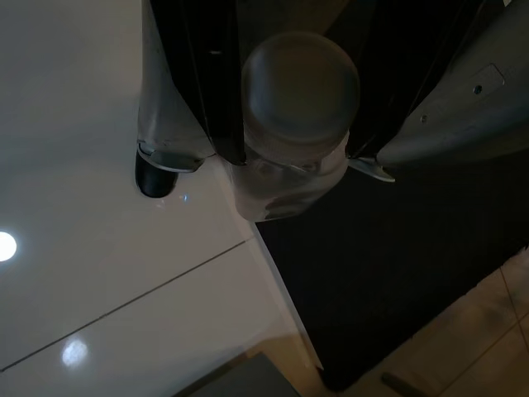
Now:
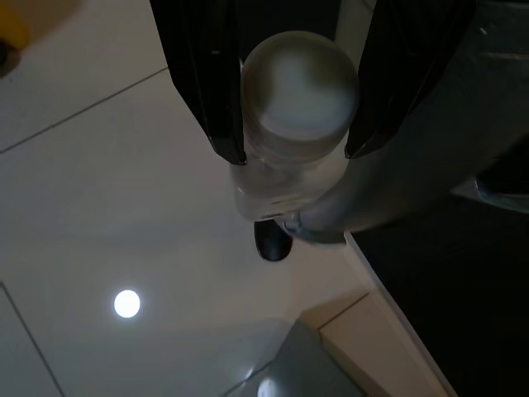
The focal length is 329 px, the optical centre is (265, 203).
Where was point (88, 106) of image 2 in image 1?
out of view
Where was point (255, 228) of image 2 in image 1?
[135, 162]
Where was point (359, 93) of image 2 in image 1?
on the gripper
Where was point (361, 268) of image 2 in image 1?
[239, 216]
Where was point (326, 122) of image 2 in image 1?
moved
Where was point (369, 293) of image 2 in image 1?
[242, 240]
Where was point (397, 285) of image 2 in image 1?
[269, 236]
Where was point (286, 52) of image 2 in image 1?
moved
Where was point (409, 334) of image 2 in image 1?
[273, 281]
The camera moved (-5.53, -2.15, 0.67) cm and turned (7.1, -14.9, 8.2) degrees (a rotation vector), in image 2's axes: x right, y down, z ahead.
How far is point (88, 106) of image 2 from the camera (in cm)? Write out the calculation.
Same point in image 1: out of view, so can't triangulate
Depth ≈ 61.0 cm
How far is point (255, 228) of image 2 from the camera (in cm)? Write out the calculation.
Same point in image 1: (135, 162)
Lens distortion: small
Corrected for the turn = (135, 162) rotated by (-7.1, 14.9, -8.2) degrees = (225, 216)
Disparity in x = 225 - 255 = -30 px
Pixels from centre = 225 - 265 = -40 px
Depth = (focal length × move right - pixels from centre × move ahead) / disparity = (329 × (-5.53) - (-40) × 0.67) / (-30) = (-1819.37 - (-26.8)) / (-30) = -1792.57 / (-30) = 59.8 cm
